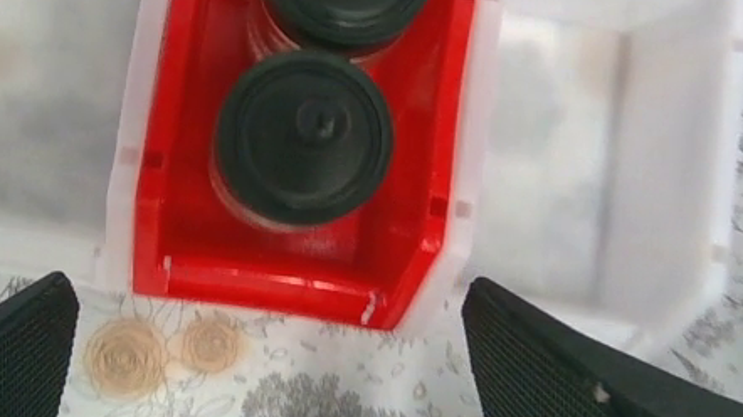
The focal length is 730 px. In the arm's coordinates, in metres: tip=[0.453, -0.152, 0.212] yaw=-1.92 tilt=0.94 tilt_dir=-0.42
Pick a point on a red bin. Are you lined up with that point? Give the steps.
Red bin: at (289, 285)
Spot straight below the gripper: (237, 266)
Gap right in the image ≈ 0.022 m
Gap up in the image ≈ -0.008 m
Image right, in the arm's axes = (cos(yaw), sin(yaw)) = (cos(-1.92), sin(-1.92)) = (-0.342, -0.940)
Image up, in the arm's axes = (-sin(yaw), cos(yaw)) = (0.940, -0.342)
Move = gap right · image right + gap up · image up = 0.022 · (-0.342, -0.940) + (-0.008) · (0.940, -0.342) = (-0.015, -0.018) m
New position = tip + move = (0.453, -0.152) + (-0.015, -0.018) = (0.438, -0.170) m
Distance to move = √((-0.015)² + (-0.018)²) = 0.023 m
Lined up (within 0.02 m)? 0.023 ≥ 0.02, so no
